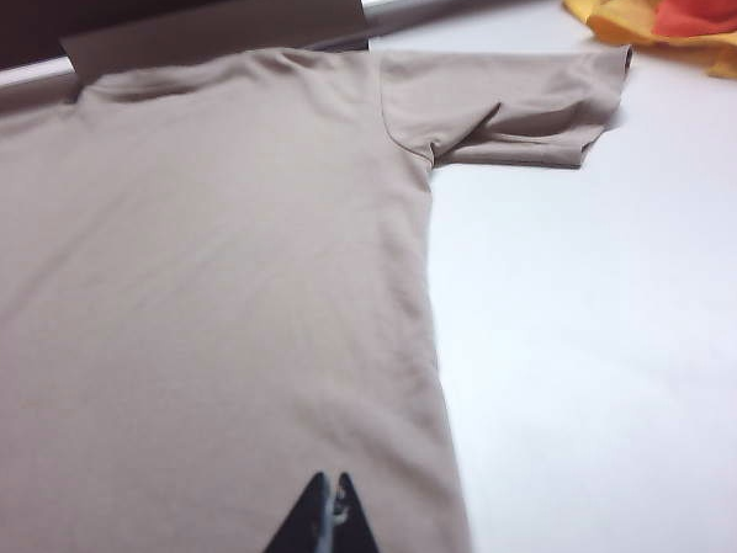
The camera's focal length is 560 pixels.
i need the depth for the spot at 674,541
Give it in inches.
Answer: About 9.2 in.
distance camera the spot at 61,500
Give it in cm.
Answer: The spot at 61,500 sits about 30.7 cm away.
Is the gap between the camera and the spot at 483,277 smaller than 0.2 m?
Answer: no
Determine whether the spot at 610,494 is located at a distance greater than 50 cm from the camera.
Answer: no
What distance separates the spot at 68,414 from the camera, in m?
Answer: Estimated at 0.346 m.
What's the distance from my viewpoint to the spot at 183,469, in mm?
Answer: Maybe 305 mm.
